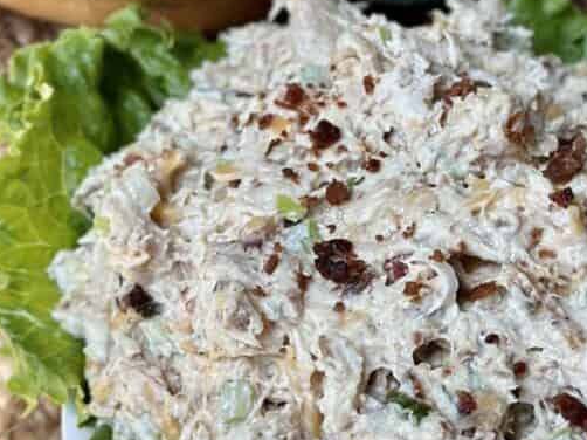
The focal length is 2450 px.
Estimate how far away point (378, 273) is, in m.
0.48
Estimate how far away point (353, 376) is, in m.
0.46
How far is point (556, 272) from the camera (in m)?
0.48
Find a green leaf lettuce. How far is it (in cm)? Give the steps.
Pixel: (49, 167)
Opposite edges: (9, 386), (128, 9)
Span in the image = sqrt((128 - 9)**2 + (386 - 9)**2) = 395 px
Physical span ~ 8.7 cm
Depth = focal length * physical span / span in the image = 2450 * 8.7 / 395 = 54.0 cm
